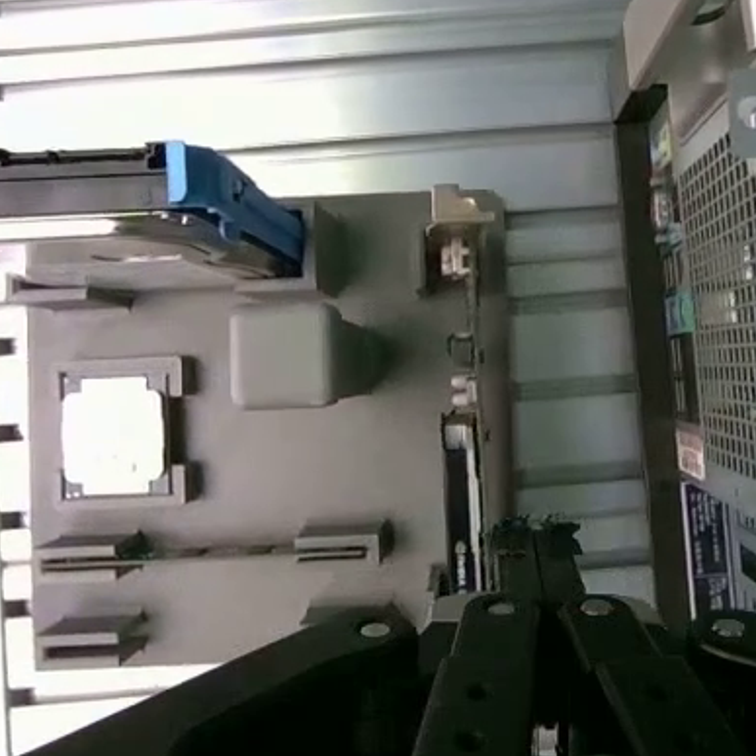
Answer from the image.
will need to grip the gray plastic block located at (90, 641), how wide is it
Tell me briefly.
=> Something like 21 millimetres.
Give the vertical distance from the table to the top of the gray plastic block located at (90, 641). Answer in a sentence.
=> It reaches 34 millimetres.
